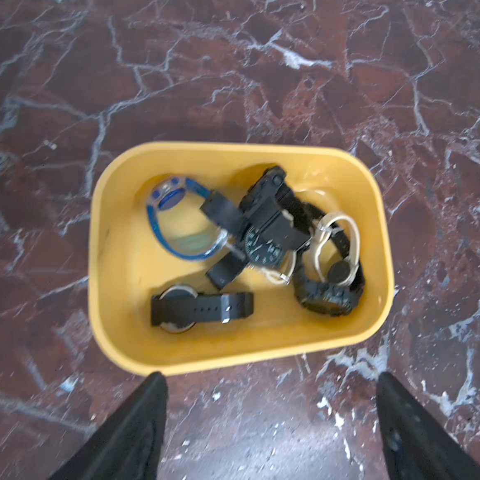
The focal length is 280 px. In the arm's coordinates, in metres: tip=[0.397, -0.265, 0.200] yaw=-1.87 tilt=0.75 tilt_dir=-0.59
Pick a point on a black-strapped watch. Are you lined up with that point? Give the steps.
Black-strapped watch: pixel (181, 308)
Spot straight below the gripper: (228, 336)
Gap right in the picture: about -0.041 m
Gap up in the picture: about 0.023 m
Picture right, in the arm's axes = (cos(yaw), sin(yaw)) = (cos(-1.87), sin(-1.87)) = (-0.295, -0.956)
Picture up, in the arm's axes = (-sin(yaw), cos(yaw)) = (0.956, -0.295)
Move = gap right * picture right + gap up * picture up = -0.041 * (-0.295, -0.956) + 0.023 * (0.956, -0.295) = (0.034, 0.032) m
New position = tip + move = (0.397, -0.265) + (0.034, 0.032) = (0.431, -0.233) m
Distance to move = sqrt(0.034^2 + 0.032^2) = 0.047 m
Lined up (within 0.02 m)? 0.047 >= 0.02, so no
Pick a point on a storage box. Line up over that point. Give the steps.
Storage box: pixel (134, 270)
Spot straight below the gripper: (228, 336)
Gap right in the picture: about -0.086 m
Gap up in the picture: about 0.055 m
Picture right, in the arm's axes = (cos(yaw), sin(yaw)) = (cos(-1.87), sin(-1.87)) = (-0.295, -0.956)
Picture up, in the arm's axes = (-sin(yaw), cos(yaw)) = (0.956, -0.295)
Move = gap right * picture right + gap up * picture up = -0.086 * (-0.295, -0.956) + 0.055 * (0.956, -0.295) = (0.078, 0.066) m
New position = tip + move = (0.397, -0.265) + (0.078, 0.066) = (0.475, -0.199) m
Distance to move = sqrt(0.078^2 + 0.066^2) = 0.102 m
Lined up already (within 0.02 m)? 0.102 >= 0.02, so no
